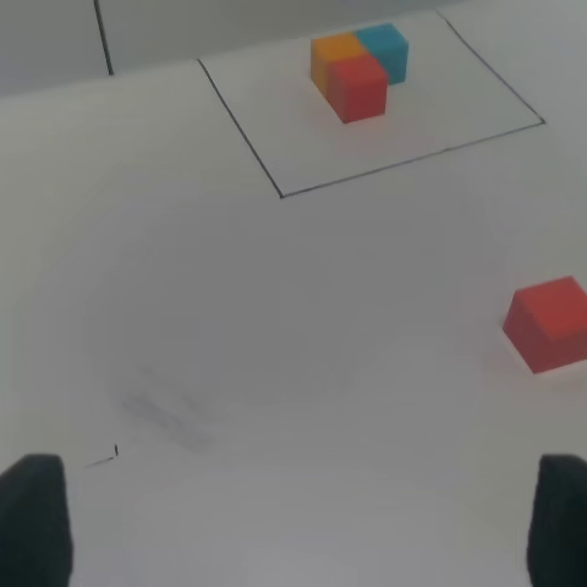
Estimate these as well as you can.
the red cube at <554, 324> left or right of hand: Right.
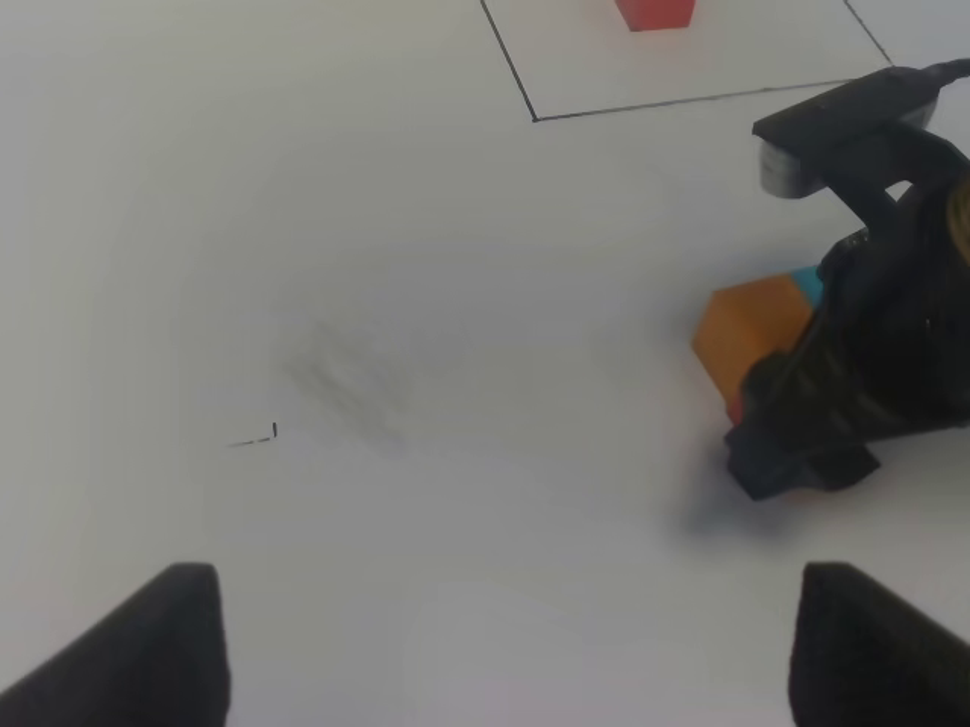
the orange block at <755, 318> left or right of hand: Right.
